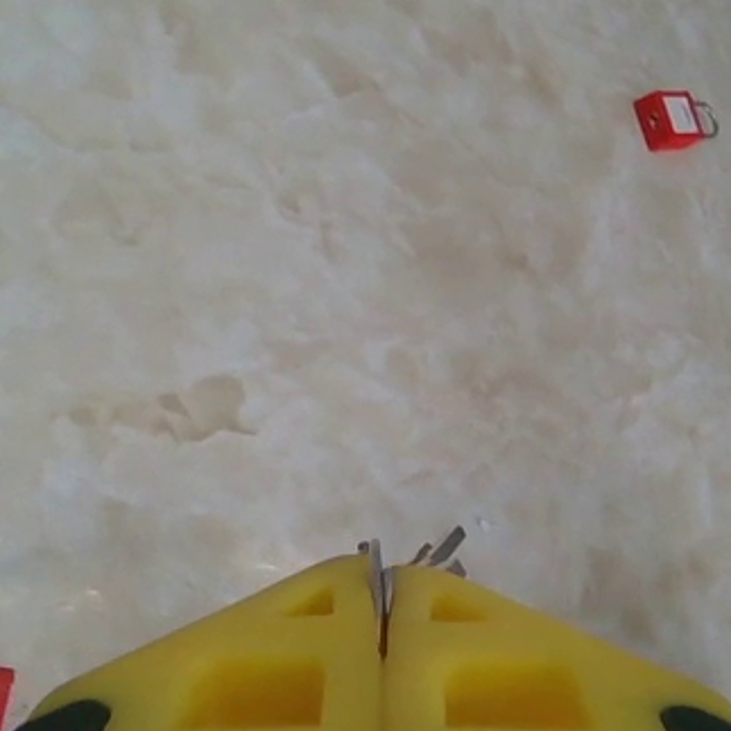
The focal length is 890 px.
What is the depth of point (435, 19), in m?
0.530
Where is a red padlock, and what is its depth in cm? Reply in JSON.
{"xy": [675, 121], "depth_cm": 62.3}
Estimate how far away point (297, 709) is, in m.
0.074
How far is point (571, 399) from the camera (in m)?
0.508
